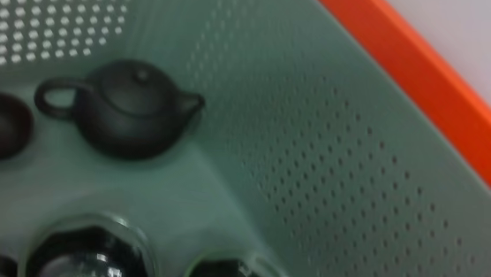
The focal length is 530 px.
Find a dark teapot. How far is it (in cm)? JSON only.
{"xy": [129, 110], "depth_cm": 36.2}
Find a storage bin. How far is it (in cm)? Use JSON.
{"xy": [335, 157], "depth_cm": 32.4}
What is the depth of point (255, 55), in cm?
35.1
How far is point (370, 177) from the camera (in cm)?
30.9
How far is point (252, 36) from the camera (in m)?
0.349
